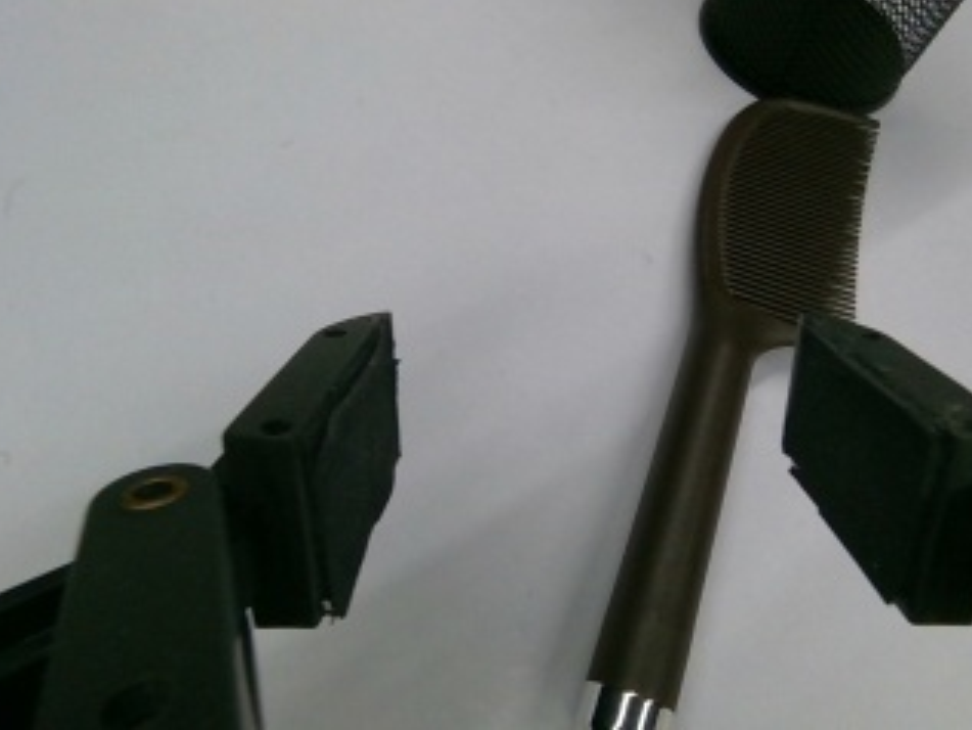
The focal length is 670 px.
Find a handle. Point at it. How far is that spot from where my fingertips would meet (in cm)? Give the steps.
Where the fingertips would meet: pixel (611, 374), depth ≈ 11.2 cm
Handle: pixel (639, 660), depth ≈ 13.2 cm
Ahead = object depth − fingertip depth = 13.2 − 11.2 = 2.0 cm
Right of the fingertips ≈ 0.7 cm
Down from the fingertips ≈ 5.7 cm
Distance = √(ahead² + right² + down²) = √(2.0² + 0.7² + 5.7²) = 6.1 cm
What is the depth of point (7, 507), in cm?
14.2
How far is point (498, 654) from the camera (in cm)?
14.6
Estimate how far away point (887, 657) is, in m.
0.161
